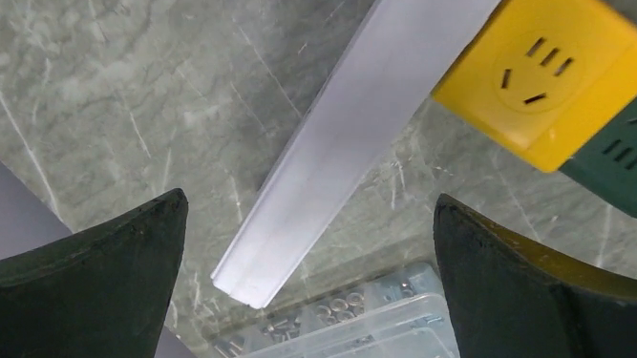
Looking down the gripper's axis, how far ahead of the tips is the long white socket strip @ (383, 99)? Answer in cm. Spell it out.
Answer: two centimetres
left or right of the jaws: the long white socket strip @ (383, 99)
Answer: right
